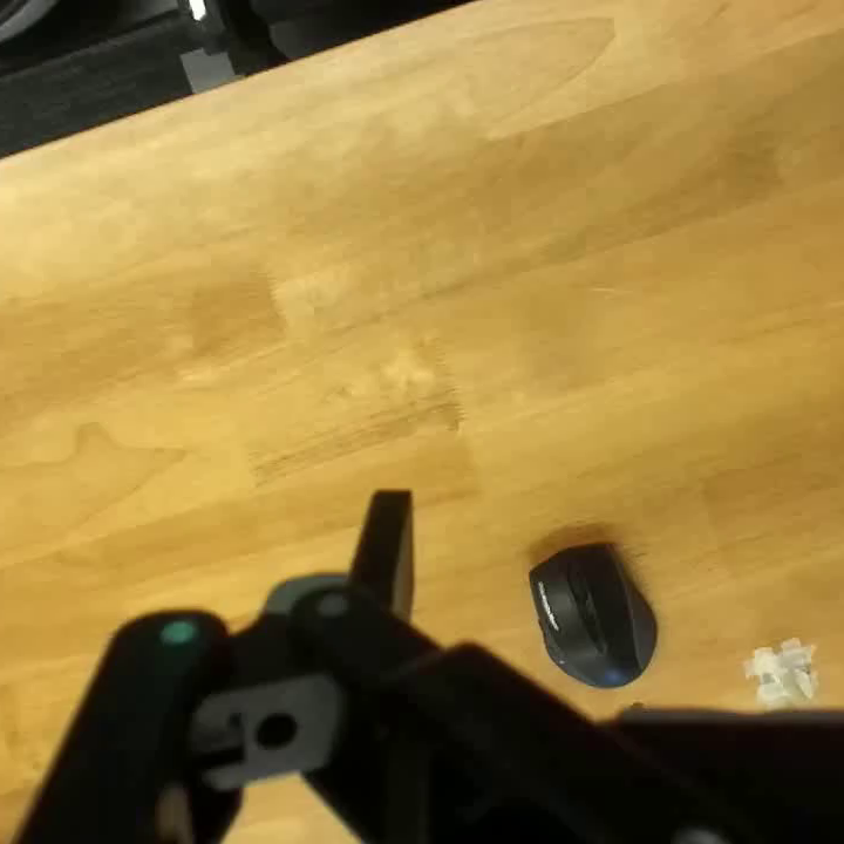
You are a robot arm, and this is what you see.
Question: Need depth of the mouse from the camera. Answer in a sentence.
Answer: The mouse lies at roughly 20.7 in from the camera.

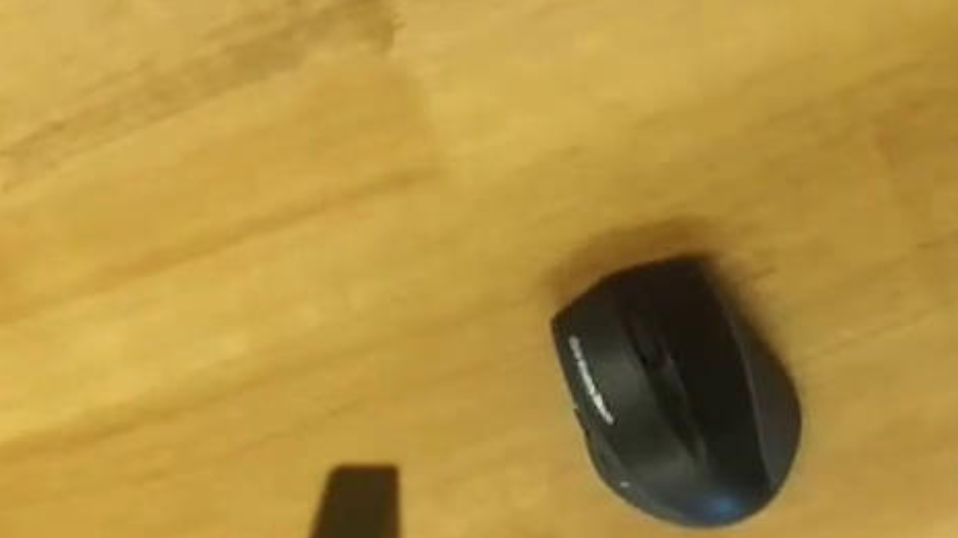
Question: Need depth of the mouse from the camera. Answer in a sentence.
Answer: The mouse lies at roughly 19.0 in from the camera.

